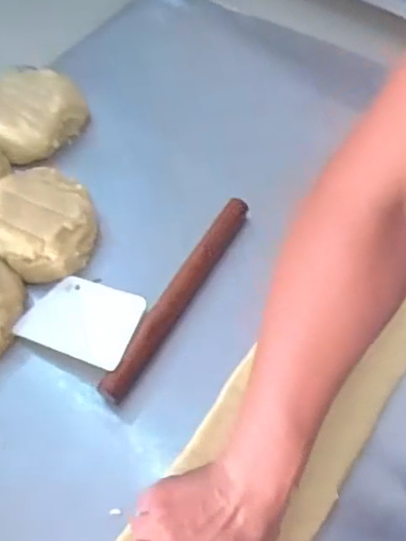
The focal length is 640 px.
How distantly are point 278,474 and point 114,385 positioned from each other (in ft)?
0.70

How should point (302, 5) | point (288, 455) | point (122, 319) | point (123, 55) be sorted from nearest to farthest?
point (288, 455), point (122, 319), point (123, 55), point (302, 5)

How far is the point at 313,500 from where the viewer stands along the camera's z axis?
57.6 cm

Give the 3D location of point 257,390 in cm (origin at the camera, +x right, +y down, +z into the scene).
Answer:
(4.1, 9.1, 49.2)

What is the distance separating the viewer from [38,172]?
0.77 metres

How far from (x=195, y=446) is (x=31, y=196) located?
354mm

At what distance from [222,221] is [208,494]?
0.33m

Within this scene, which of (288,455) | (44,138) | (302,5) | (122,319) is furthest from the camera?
(302,5)

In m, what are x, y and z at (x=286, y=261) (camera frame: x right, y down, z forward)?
(0.056, -0.006, 0.436)

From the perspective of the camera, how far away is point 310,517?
0.57 metres

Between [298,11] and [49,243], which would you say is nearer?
[49,243]

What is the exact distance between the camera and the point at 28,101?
86.5cm

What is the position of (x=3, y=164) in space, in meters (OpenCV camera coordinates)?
(-0.257, -0.137, 0.812)

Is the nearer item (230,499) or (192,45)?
(230,499)

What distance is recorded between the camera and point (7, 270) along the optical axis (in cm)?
71.7

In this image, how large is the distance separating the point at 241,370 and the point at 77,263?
22.8 cm

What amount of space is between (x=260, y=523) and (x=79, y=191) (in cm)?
43.6

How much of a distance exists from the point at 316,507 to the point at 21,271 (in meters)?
0.40

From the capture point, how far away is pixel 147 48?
3.145ft

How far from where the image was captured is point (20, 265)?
0.72m

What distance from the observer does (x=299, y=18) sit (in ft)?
7.41

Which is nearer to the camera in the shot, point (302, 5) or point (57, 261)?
point (57, 261)

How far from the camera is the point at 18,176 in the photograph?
769 millimetres
